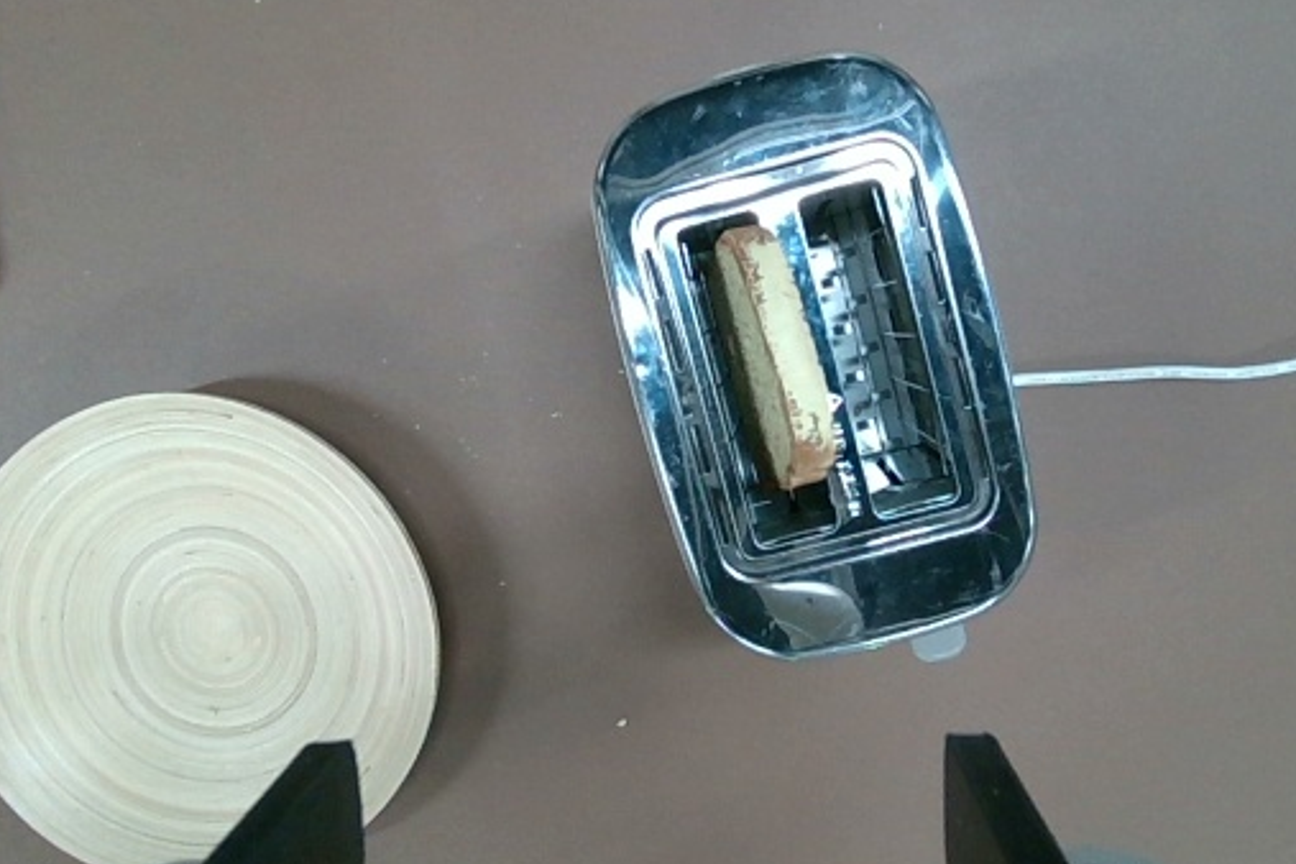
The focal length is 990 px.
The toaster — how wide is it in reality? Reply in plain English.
Close to 15.5 centimetres.
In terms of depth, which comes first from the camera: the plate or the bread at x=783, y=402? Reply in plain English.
The bread is nearer the lens.
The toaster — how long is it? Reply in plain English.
It's 24.6 centimetres long.
